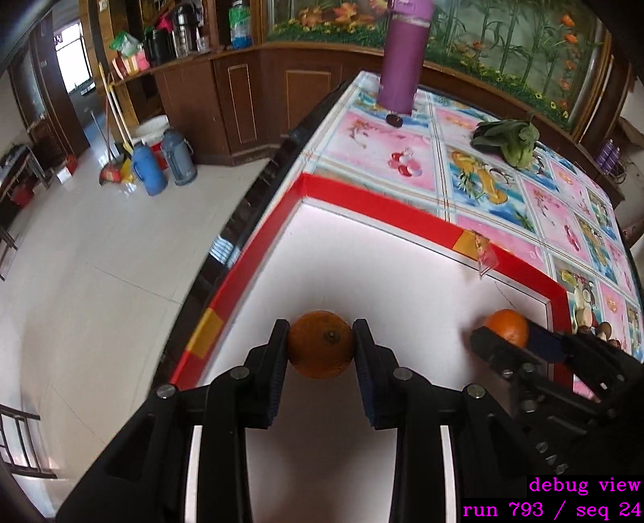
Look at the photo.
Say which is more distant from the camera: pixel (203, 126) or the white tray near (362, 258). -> Pixel (203, 126) is more distant.
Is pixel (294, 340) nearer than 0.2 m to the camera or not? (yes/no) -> yes
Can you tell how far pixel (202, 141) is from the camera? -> The depth is 1.213 m.
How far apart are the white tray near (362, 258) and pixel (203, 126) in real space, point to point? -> approx 1.406 m
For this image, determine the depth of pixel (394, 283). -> About 0.159 m.
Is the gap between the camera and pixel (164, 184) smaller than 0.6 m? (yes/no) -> no
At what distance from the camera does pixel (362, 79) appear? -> 0.382 m from the camera.
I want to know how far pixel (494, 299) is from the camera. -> Maybe 0.160 m.
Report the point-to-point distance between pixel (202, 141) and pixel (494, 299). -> They're about 1.539 m apart.
